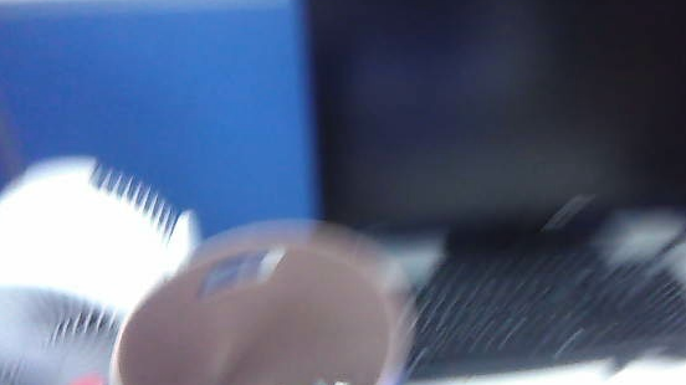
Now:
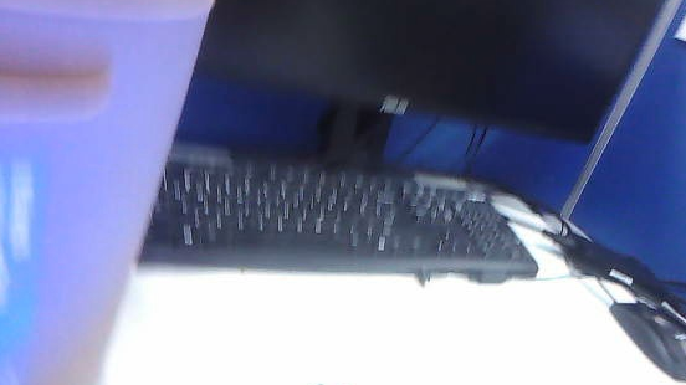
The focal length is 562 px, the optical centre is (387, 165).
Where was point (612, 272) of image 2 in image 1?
out of view
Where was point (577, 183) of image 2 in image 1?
out of view
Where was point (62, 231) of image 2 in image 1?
out of view
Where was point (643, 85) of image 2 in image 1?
out of view
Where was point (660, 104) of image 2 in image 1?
out of view
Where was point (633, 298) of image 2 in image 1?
out of view
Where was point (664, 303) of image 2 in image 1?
out of view
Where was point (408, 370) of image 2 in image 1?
out of view
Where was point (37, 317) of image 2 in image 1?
out of view
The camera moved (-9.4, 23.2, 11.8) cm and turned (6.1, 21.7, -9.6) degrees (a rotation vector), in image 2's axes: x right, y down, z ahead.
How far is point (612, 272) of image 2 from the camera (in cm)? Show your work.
Match in image 1: out of view, so can't triangulate
Estimated depth ≈ 70.2 cm
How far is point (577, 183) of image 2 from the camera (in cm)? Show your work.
Match in image 1: out of view, so can't triangulate
Estimated depth ≈ 101.1 cm
